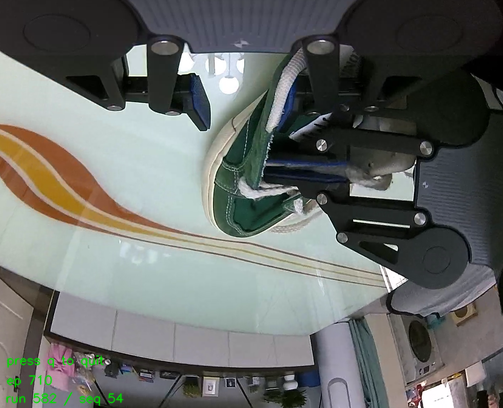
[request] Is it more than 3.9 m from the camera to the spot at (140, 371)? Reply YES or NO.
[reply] NO
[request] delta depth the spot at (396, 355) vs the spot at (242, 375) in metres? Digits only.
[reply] 0.30
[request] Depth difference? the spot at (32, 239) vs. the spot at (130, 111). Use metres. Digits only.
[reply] 0.13
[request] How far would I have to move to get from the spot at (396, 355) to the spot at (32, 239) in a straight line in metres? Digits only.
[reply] 3.00
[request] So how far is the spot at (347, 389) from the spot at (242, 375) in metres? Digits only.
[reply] 0.96
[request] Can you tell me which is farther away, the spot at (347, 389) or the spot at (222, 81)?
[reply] spot at (347, 389)
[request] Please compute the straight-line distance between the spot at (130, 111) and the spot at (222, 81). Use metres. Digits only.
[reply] 0.09
